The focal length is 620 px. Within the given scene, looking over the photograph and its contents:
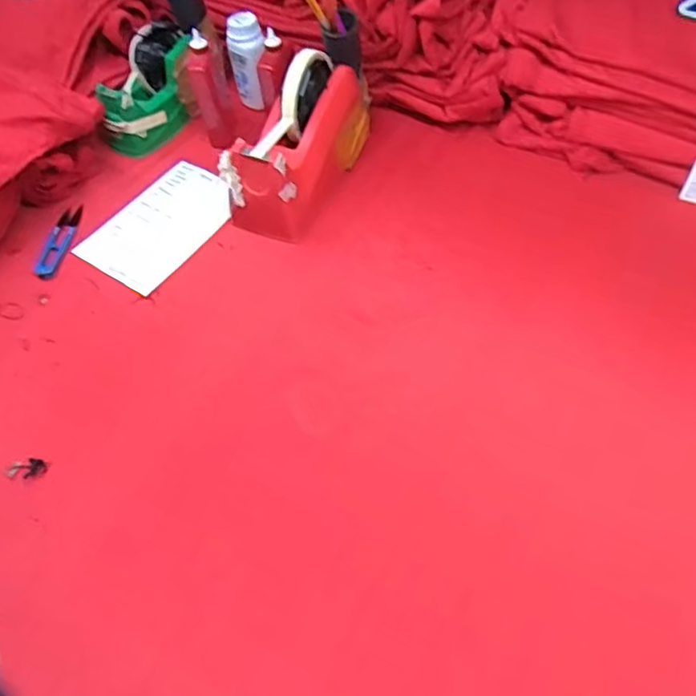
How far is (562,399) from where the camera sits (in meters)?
0.532

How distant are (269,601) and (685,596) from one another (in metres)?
0.295

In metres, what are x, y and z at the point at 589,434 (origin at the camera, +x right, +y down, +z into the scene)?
(0.203, 0.072, 0.518)

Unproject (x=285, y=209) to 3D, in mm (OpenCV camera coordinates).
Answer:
(-60, -133, 593)

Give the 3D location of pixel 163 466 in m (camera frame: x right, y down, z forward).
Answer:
(-0.148, 0.094, 0.493)

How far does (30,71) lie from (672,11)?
682mm

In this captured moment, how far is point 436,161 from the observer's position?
0.689 metres

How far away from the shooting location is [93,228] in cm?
66.5

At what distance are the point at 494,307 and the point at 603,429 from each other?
0.144 meters

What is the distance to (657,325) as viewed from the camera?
0.558 meters

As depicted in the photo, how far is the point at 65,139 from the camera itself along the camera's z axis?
2.117 ft

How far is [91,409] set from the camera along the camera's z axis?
20.65 inches

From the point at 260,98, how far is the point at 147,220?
8.14 inches

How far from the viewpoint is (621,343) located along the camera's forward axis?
554mm

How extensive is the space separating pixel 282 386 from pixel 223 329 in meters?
0.085

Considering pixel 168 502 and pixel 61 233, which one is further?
pixel 61 233

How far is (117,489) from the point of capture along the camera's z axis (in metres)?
0.485

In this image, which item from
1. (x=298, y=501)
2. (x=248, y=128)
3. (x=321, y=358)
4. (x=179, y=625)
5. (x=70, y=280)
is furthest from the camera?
(x=248, y=128)

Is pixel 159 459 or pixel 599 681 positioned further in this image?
pixel 159 459

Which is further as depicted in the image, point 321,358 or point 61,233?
point 61,233

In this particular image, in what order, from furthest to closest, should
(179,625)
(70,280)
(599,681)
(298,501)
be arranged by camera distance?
1. (70,280)
2. (298,501)
3. (179,625)
4. (599,681)

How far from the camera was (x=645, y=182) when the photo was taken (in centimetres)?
64.1

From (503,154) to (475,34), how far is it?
0.126 m
